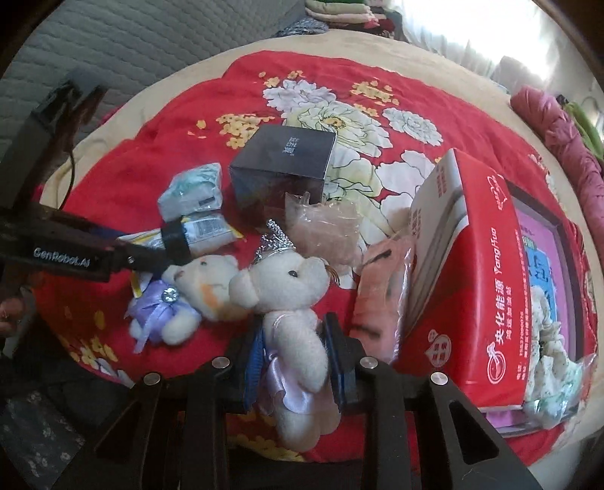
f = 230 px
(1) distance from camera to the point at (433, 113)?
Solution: 13.1 in
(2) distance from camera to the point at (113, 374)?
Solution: 6.2 in
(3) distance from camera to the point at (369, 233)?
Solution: 7.9 in
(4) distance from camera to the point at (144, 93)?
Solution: 15.7 in
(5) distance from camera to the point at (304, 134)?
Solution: 7.3 in
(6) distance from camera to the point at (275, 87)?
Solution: 14.7 in
